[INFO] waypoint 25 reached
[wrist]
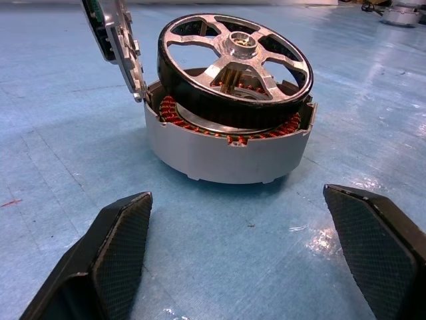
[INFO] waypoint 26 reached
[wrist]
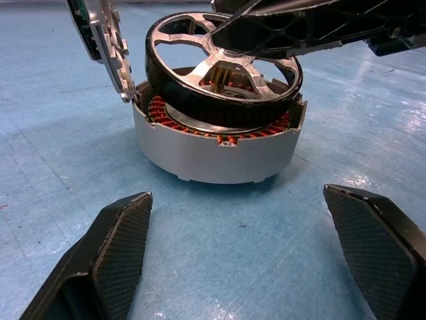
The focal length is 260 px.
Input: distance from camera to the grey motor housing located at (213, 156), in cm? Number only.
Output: 10.8
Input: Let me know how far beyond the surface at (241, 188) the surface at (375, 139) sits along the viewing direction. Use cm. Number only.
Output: 5.6
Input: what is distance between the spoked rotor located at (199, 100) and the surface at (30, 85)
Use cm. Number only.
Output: 15.7
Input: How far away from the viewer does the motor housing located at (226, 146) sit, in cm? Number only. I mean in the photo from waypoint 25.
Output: 10.4
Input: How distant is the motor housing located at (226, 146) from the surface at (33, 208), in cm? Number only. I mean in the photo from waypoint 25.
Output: 8.5
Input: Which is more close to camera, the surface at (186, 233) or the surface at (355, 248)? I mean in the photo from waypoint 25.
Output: surface at (355, 248)
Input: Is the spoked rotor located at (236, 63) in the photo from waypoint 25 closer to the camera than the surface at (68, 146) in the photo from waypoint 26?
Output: Yes.
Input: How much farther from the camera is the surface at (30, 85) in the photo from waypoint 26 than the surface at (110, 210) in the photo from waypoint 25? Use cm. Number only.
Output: 11.2
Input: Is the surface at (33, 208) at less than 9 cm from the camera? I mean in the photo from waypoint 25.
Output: No.
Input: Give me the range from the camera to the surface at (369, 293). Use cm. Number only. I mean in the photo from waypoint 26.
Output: 7.5
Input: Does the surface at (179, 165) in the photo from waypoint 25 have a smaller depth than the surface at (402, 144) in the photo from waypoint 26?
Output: Yes.
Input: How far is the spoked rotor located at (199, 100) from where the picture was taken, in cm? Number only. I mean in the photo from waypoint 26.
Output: 10.4
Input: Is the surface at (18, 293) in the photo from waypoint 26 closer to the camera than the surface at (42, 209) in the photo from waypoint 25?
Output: Yes.
